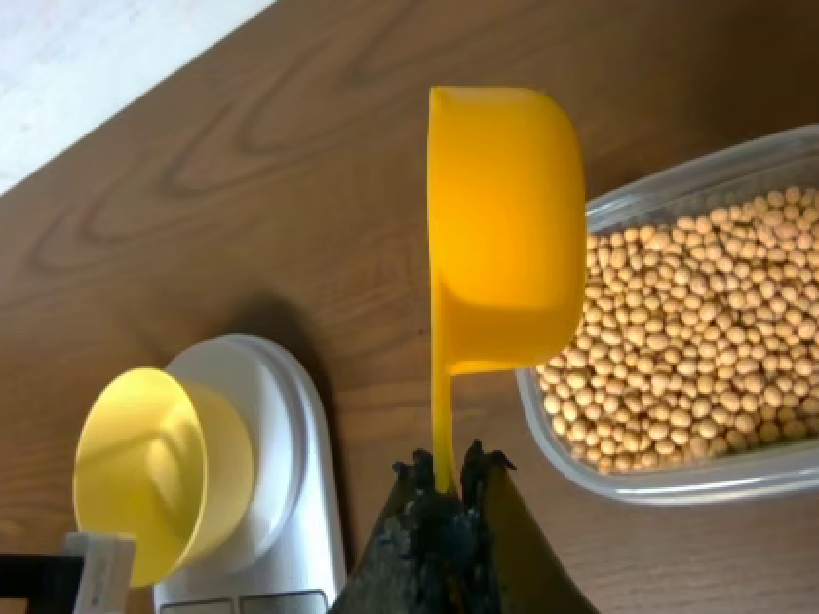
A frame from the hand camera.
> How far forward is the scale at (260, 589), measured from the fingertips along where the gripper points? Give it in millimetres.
189 millimetres.
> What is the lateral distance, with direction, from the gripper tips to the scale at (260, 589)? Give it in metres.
0.103 metres left.
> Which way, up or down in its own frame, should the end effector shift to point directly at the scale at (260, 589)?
Down.
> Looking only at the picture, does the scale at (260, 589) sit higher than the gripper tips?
No.
